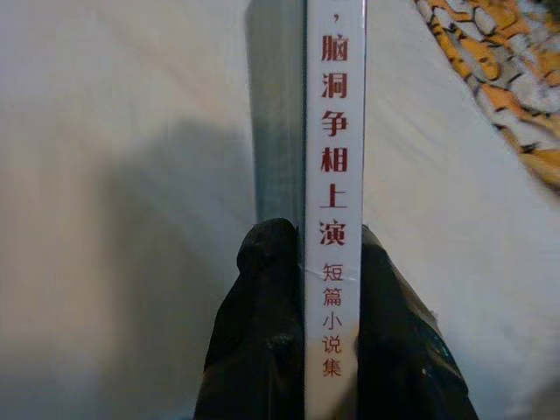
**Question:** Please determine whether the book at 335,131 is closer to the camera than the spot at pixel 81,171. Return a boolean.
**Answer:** true

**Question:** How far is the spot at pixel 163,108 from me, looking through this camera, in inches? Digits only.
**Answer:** 9.8

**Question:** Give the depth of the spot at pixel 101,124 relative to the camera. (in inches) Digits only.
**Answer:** 8.6

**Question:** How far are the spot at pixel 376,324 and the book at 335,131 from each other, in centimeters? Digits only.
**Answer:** 3.4

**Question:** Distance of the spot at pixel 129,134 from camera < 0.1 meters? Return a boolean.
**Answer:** false

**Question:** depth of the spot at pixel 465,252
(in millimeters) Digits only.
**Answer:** 366

